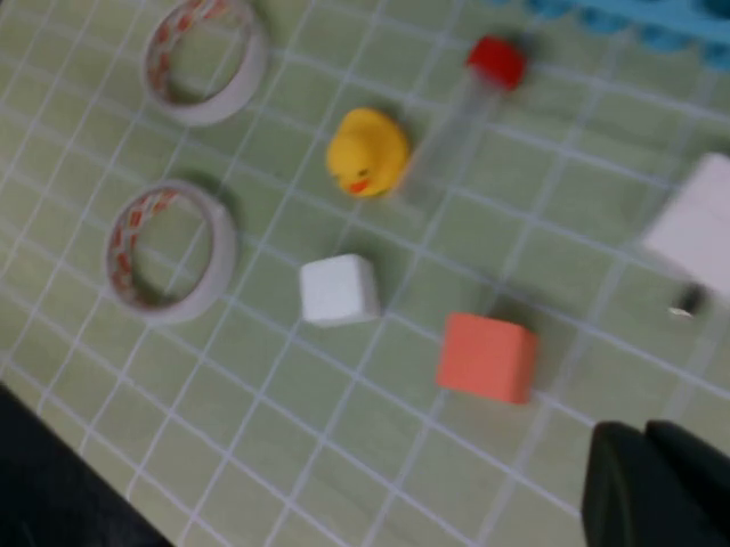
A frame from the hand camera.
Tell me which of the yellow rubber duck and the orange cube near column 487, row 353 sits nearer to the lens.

The orange cube.

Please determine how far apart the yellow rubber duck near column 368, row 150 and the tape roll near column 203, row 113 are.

14.0 centimeters.

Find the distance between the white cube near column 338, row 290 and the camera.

37.2 centimeters.

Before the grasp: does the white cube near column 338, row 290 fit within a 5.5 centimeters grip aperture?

Yes.

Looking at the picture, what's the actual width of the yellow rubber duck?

4.4 centimeters.

